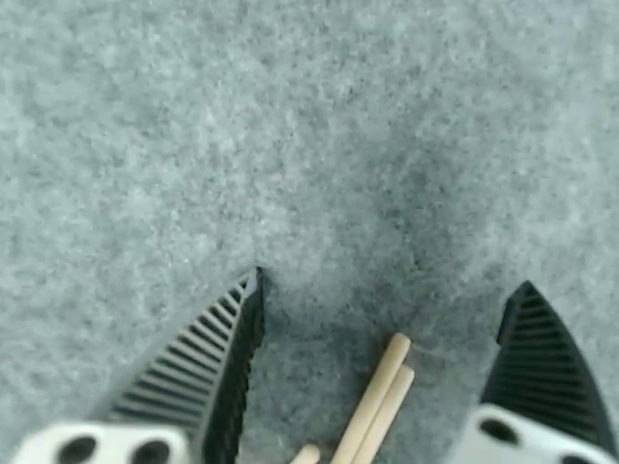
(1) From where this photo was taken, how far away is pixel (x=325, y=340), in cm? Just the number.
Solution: 13.2
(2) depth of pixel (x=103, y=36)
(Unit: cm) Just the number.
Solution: 11.3
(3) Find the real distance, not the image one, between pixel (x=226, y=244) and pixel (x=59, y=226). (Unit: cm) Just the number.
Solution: 4.4
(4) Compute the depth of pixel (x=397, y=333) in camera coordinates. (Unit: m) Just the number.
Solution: 0.136
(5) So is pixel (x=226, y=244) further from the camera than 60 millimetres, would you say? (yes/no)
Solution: yes
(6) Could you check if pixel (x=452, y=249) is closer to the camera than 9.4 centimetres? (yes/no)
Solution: no
